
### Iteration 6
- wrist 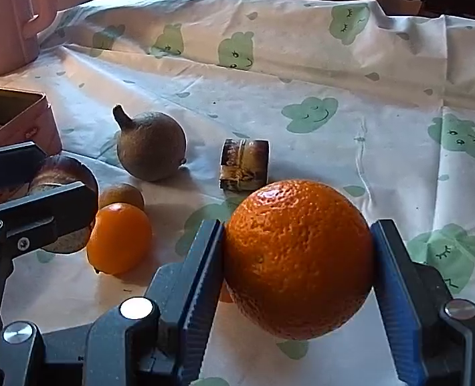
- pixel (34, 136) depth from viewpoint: 11.4 inches
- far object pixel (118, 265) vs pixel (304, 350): pixel (118, 265)

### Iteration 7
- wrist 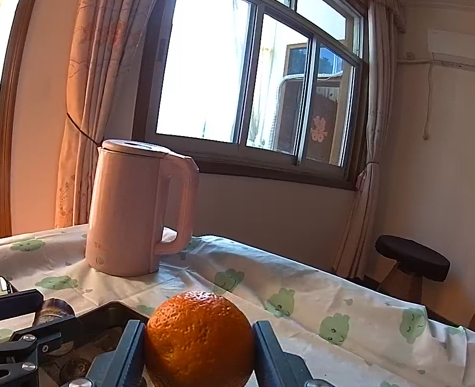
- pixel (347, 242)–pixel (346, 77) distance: 52.5 inches

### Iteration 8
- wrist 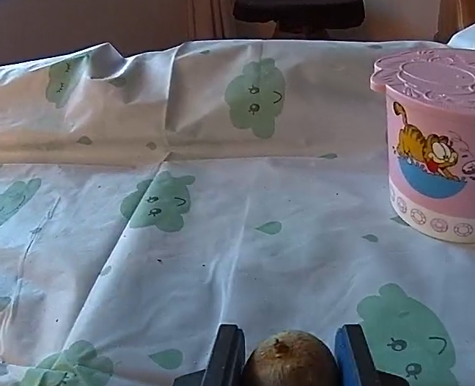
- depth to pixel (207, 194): 11.1 inches
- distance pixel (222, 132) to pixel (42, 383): 8.3 inches
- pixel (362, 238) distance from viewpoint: 9.2 inches
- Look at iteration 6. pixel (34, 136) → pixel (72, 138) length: 1.9 inches

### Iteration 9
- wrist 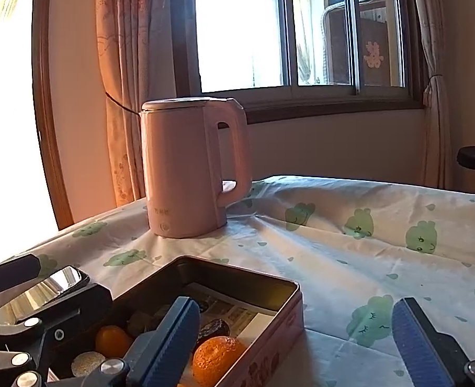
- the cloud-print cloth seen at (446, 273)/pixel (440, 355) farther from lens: the cloud-print cloth seen at (446, 273)
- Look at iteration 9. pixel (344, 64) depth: 70.1 inches
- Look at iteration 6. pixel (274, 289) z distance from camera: 4.0 inches
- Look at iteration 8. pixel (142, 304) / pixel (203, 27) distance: 89.2 inches
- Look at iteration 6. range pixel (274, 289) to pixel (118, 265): 5.1 inches
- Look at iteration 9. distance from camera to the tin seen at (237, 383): 7.3 inches
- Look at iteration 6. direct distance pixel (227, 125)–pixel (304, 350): 8.1 inches
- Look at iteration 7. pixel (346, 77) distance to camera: 88.1 inches
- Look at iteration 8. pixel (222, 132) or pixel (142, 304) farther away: pixel (222, 132)
